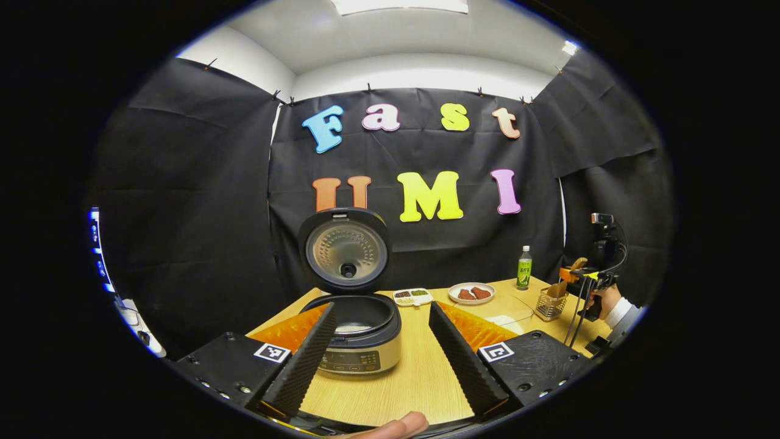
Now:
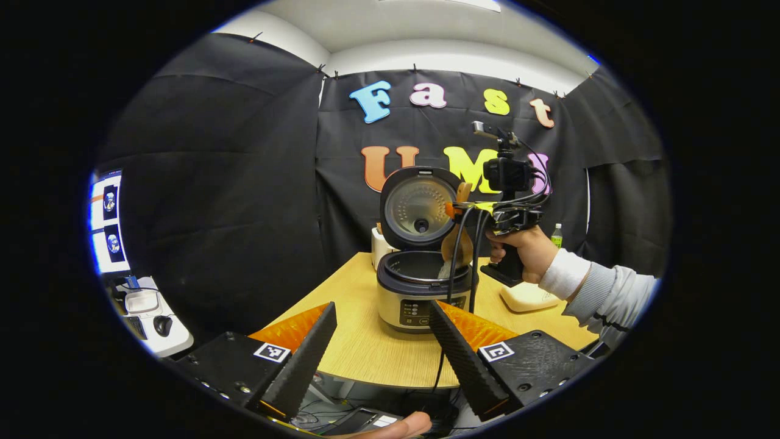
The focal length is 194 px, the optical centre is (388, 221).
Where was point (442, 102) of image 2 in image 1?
[395, 124]
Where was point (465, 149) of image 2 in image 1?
[420, 173]
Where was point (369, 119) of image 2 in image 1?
[321, 148]
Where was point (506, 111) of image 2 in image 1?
[465, 126]
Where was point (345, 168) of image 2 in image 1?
[297, 203]
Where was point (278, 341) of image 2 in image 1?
on the gripper
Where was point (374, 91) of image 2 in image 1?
[326, 118]
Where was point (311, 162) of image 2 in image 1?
[264, 197]
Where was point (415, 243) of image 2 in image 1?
[345, 287]
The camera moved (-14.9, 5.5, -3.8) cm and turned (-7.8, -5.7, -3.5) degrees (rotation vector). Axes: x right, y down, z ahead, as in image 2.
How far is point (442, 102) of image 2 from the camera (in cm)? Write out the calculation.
Match in image 1: (395, 124)
Lens distortion: too large to triangulate
Depth ≈ 94.4 cm
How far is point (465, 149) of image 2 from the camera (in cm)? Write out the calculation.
Match in image 1: (420, 173)
Lens distortion: too large to triangulate
Depth ≈ 100.0 cm
